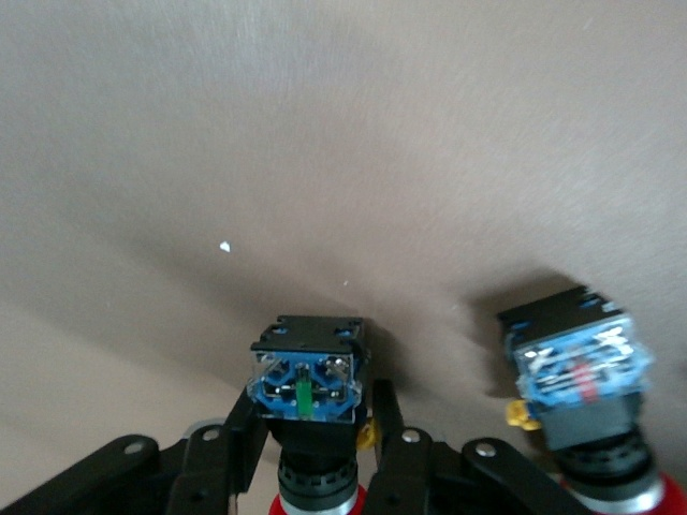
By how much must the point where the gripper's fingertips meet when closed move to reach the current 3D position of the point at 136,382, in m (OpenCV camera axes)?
(-0.081, -0.010, 0.015)

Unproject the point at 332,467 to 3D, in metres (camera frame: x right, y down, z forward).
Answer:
(-0.005, 0.069, 0.140)

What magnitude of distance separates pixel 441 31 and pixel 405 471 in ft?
0.411

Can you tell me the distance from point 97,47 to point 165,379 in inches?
5.10

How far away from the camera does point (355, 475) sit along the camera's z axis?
0.482ft

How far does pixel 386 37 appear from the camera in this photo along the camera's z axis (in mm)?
130

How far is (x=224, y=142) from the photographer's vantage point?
0.480 feet

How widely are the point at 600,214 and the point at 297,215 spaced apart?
0.102m

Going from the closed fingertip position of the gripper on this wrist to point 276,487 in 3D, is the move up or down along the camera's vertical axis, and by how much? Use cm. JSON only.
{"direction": "down", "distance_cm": 3.9}

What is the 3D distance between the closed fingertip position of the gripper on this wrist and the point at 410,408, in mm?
36

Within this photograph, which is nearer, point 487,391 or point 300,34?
point 300,34

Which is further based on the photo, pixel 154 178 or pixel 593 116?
pixel 154 178

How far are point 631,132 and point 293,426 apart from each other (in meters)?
0.142

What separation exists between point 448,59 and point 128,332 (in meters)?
0.160

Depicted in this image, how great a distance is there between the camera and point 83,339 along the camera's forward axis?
0.582ft

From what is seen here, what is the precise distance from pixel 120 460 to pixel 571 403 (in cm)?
12.6

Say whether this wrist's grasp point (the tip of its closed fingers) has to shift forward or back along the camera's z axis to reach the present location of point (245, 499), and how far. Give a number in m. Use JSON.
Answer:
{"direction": "forward", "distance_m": 0.025}

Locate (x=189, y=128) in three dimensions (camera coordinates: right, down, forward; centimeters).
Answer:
(-5.6, -4.7, 14.7)

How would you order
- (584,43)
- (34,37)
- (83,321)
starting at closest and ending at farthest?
(584,43) → (34,37) → (83,321)

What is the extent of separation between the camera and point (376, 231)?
0.148 meters

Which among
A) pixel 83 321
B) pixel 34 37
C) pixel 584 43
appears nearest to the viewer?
pixel 584 43

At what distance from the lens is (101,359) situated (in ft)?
0.587

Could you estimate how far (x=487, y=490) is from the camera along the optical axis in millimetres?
99

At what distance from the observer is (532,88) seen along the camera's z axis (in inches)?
5.06

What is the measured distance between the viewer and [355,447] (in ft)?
0.441

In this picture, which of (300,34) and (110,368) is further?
(110,368)

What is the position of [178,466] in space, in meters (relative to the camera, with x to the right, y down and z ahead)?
(-0.045, 0.054, 0.109)
